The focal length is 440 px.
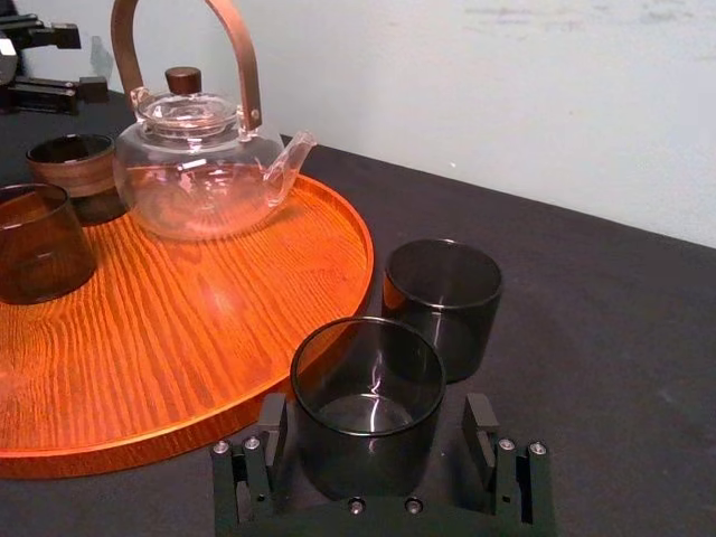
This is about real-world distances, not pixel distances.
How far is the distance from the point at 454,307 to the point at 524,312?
0.108 meters

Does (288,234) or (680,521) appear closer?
(680,521)

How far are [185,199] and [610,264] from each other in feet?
1.134

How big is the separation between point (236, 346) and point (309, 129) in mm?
377

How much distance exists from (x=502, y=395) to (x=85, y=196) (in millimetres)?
360

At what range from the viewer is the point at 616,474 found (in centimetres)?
21.3

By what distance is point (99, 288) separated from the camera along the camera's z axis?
0.319 meters

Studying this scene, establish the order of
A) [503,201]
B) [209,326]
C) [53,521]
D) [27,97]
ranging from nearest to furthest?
[53,521]
[209,326]
[27,97]
[503,201]

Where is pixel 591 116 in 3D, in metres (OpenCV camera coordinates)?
(0.208, -0.143, 0.393)

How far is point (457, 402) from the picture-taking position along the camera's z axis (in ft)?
0.813

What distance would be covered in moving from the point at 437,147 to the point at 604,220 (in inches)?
7.34

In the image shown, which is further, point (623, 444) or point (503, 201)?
point (503, 201)

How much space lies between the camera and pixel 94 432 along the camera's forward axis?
0.223m

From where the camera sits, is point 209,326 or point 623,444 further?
point 209,326

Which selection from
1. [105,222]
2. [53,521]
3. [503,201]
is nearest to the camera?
[53,521]

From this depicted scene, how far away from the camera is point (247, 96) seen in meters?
0.326

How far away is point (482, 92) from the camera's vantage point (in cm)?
43.3

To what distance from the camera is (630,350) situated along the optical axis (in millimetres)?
281

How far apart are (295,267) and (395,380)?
0.145 metres

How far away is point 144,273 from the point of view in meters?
0.335

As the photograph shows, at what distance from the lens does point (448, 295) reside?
0.291 metres

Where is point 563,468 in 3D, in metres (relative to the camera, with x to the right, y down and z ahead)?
(0.100, 0.095, 0.215)

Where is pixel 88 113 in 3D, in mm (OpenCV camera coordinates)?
(-405, -241, 651)
